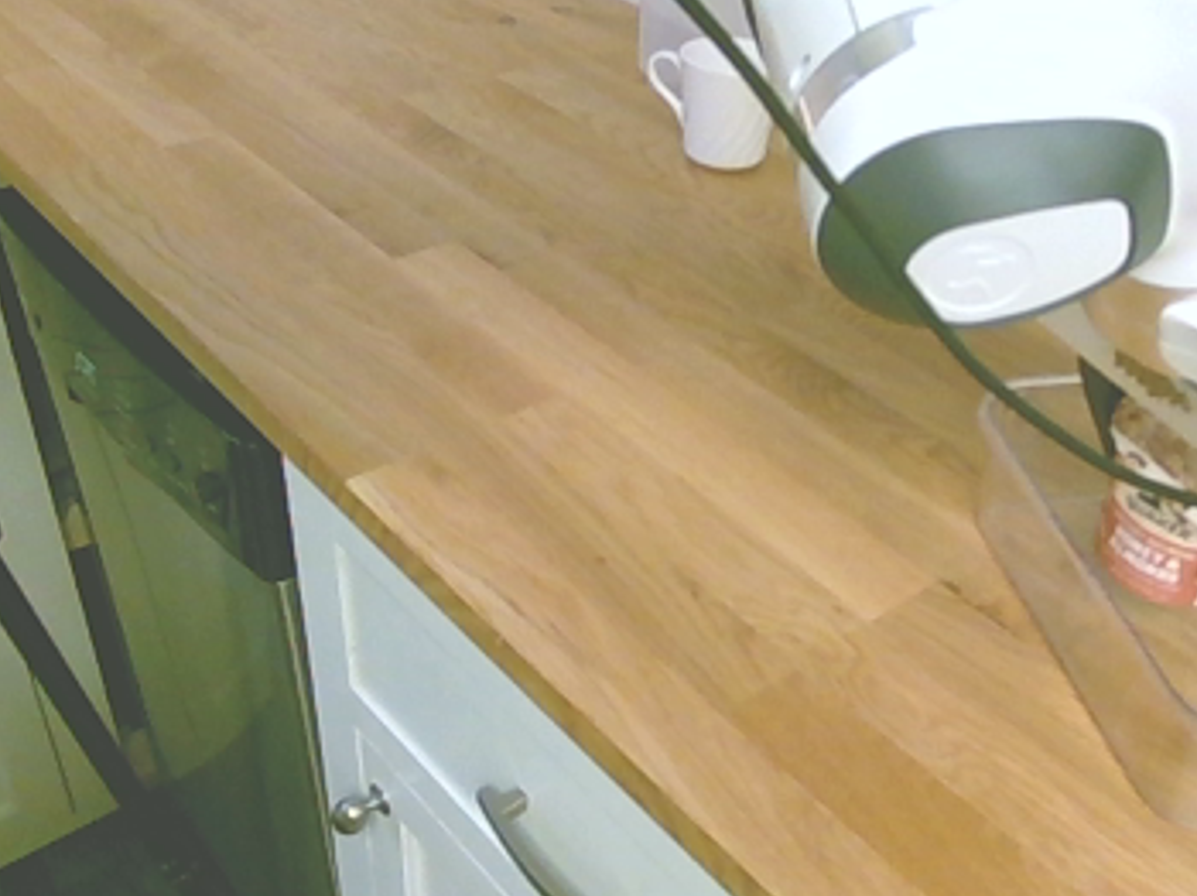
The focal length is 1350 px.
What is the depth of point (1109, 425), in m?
0.633
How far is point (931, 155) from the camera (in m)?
0.388
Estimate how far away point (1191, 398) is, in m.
0.532
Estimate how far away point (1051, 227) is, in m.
0.396
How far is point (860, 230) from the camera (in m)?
0.405
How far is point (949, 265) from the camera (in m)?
0.407
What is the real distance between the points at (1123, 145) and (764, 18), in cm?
14.6
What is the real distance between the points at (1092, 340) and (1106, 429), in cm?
7.6
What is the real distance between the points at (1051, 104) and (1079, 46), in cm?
1.7
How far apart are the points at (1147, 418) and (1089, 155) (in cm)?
27.6
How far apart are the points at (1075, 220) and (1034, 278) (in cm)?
2.5
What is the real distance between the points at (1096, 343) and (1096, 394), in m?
0.055
